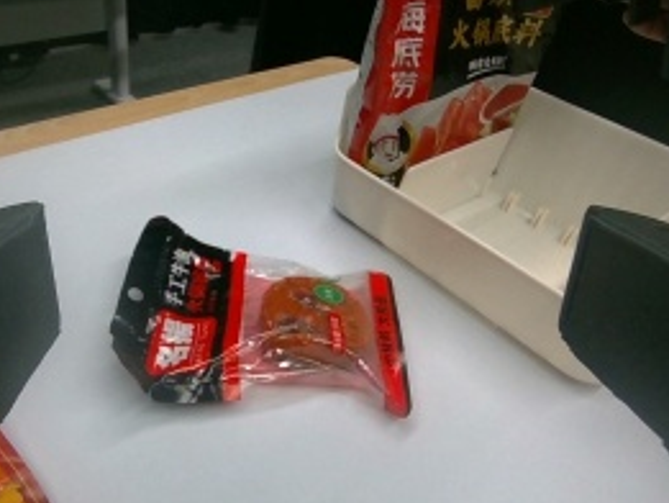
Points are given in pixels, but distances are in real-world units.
The distance from the spot at pixel 108,1 to the spot at pixel 185,334 is 171.9 cm.
Comparing how far the spot at pixel 449,378 and the spot at pixel 342,93 are from the camera, the farther is the spot at pixel 342,93.
The scene depth at the spot at pixel 470,470 is 26.5 cm.
As far as I can tell, the spot at pixel 108,1 is 165.9 cm from the camera.
As for the spot at pixel 480,50 and the spot at pixel 270,6, the farther away is the spot at pixel 270,6.
